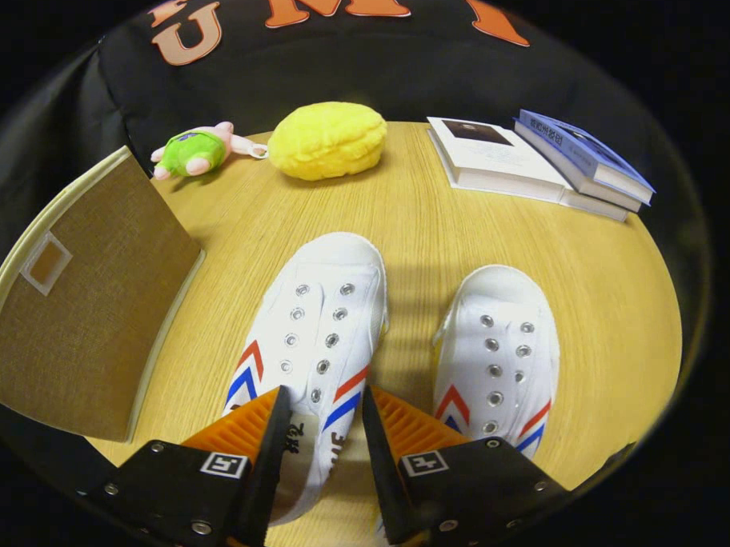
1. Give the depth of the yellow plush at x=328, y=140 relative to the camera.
25.4 centimetres
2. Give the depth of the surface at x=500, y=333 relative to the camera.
13.5 centimetres
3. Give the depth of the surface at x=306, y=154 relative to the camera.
26.3 centimetres
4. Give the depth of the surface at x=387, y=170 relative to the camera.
33.5 centimetres
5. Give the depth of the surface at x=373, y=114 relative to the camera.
27.2 centimetres
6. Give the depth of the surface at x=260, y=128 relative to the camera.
62.9 centimetres
